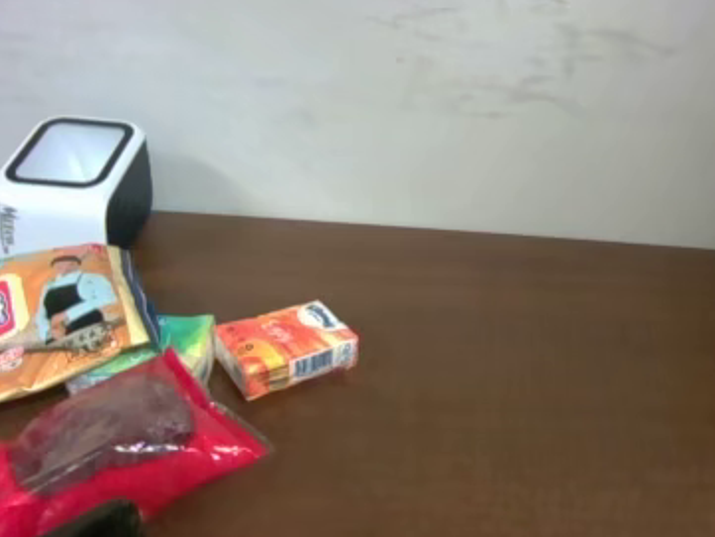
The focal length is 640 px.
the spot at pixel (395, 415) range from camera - 380 millimetres.
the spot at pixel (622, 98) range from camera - 575 millimetres.
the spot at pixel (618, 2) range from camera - 541 millimetres.
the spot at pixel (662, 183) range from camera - 607 millimetres.
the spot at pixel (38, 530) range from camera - 274 millimetres.
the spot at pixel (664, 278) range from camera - 559 millimetres.
